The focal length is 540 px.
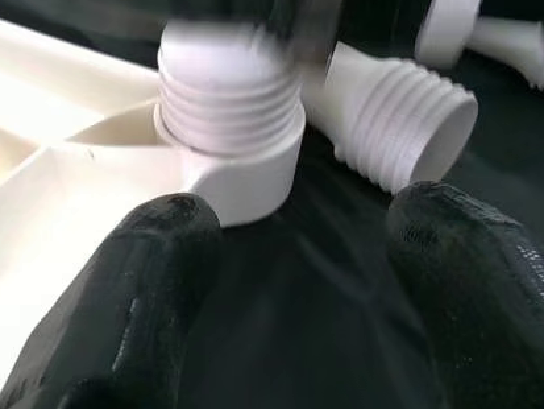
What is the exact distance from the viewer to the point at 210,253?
9.4cm

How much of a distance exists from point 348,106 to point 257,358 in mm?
95

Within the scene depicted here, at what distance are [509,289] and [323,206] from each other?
0.449 feet

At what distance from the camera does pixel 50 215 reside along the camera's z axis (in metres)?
0.161

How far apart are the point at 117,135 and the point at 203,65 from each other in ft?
0.167

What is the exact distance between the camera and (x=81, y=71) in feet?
0.622

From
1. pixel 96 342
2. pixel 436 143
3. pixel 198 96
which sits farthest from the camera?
pixel 436 143

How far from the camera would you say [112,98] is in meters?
0.191

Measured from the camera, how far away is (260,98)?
0.147 meters

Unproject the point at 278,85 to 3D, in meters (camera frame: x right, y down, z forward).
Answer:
(0.002, -0.033, 0.147)

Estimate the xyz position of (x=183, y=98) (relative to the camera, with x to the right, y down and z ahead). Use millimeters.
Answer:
(-25, -30, 149)

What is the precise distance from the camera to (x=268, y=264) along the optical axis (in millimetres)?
180

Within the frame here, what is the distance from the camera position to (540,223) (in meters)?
0.210

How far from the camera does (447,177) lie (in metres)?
0.223

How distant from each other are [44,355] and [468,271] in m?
0.053

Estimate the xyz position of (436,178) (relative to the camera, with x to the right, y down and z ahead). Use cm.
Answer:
(6.5, -1.0, 21.3)

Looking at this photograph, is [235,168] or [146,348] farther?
[235,168]

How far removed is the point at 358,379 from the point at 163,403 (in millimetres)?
100

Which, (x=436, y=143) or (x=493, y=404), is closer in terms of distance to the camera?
(x=493, y=404)

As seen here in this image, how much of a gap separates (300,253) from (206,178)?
0.150 feet

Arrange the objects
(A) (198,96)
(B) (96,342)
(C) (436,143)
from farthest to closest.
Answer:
(C) (436,143)
(A) (198,96)
(B) (96,342)

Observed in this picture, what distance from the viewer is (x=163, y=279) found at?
0.070 metres
